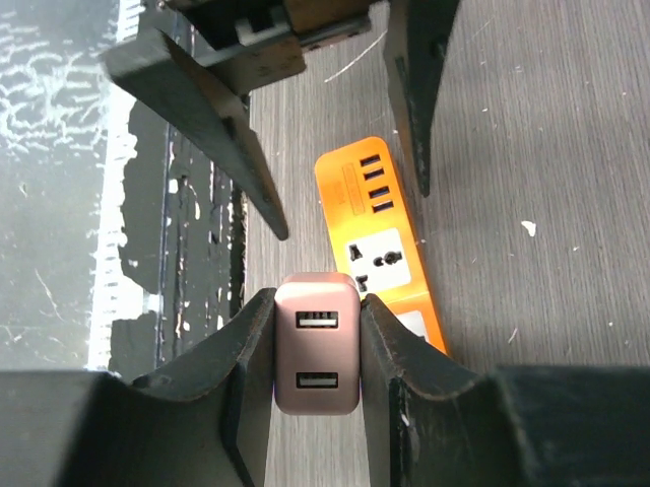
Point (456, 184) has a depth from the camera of 28.1 cm.
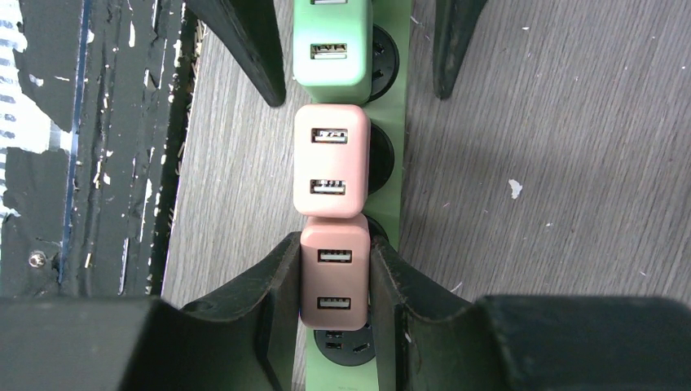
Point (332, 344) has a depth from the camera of 16.8 cm.
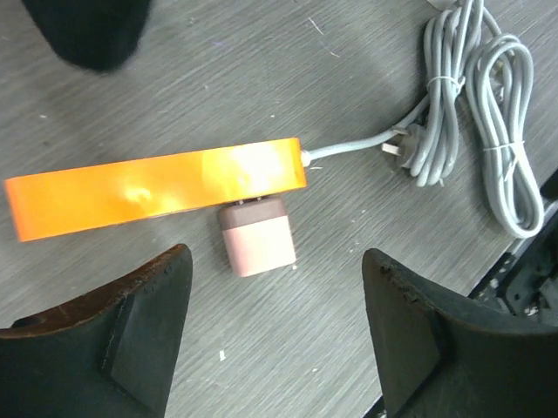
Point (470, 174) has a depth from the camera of 34.5 cm.
